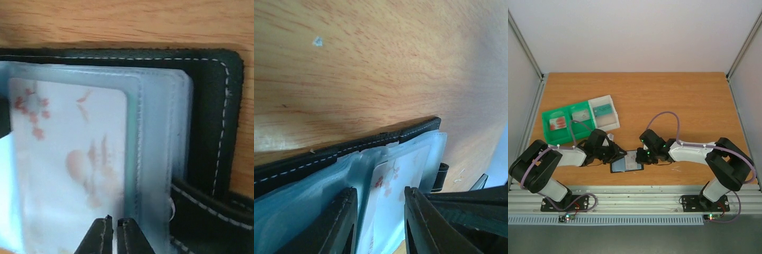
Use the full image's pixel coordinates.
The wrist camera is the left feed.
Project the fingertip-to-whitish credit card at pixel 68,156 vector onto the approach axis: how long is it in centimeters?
To be level with the whitish credit card at pixel 68,156, the gripper must still advance 2.3 cm.

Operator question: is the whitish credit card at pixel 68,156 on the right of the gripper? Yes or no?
No.

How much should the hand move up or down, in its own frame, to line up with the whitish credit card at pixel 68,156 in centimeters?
To bring the jaws onto the whitish credit card at pixel 68,156 vertically in the wrist view, the gripper should travel 1.6 cm up.

